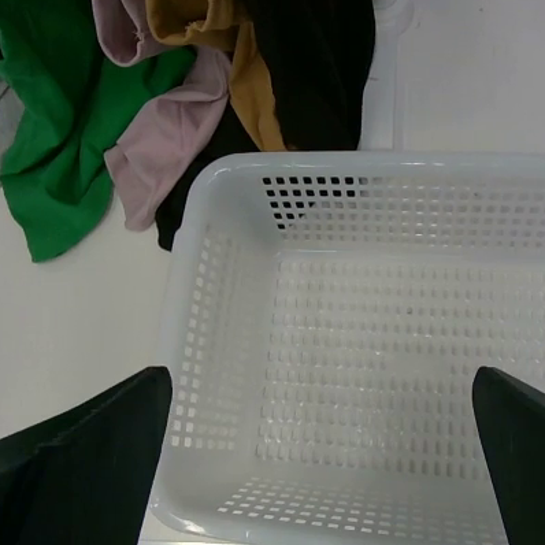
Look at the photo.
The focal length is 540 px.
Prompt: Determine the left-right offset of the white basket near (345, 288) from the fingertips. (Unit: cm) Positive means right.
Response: 2.0

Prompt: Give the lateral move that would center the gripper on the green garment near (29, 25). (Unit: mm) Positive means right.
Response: -230

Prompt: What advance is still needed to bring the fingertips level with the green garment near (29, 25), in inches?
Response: 14.2

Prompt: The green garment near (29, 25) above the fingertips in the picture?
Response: yes

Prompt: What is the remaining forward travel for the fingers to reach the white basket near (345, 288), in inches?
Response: 9.2

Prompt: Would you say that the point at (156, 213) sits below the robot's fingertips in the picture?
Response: no

